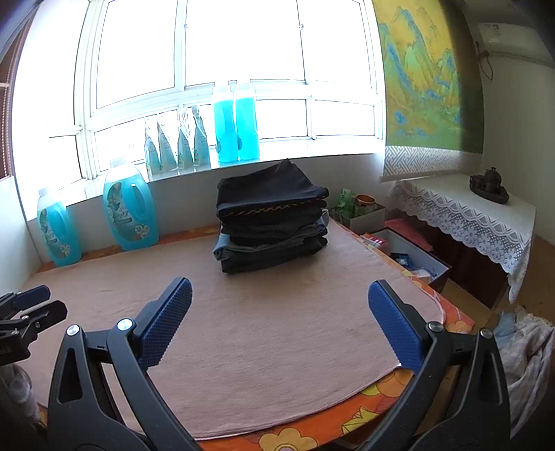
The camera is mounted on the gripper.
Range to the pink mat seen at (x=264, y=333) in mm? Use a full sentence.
From the viewpoint of this photo, the pink mat seen at (x=264, y=333) is 312 millimetres away.
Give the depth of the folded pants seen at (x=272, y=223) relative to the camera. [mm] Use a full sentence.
Measured from the camera, the folded pants seen at (x=272, y=223) is 454 millimetres away.
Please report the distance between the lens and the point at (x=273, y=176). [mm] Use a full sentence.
The point at (x=273, y=176) is at a depth of 570 millimetres.
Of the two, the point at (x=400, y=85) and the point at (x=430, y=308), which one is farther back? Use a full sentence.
In this photo, of the point at (x=400, y=85) and the point at (x=430, y=308), the more distant one is the point at (x=400, y=85).
